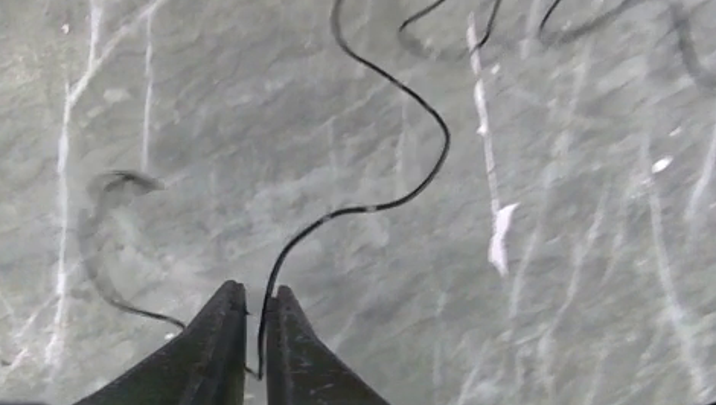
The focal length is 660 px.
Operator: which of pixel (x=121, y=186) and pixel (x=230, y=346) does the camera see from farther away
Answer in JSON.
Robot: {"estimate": "pixel (x=121, y=186)"}
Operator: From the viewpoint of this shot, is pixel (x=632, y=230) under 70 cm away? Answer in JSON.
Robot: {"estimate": true}
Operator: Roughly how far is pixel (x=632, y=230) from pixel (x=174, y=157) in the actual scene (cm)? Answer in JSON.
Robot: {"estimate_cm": 21.3}
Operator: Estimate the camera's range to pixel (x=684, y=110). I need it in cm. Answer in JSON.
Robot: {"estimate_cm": 31.7}
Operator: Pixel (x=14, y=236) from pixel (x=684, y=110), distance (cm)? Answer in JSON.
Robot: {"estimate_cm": 29.4}
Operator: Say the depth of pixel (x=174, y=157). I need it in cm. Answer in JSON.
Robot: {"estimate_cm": 24.9}
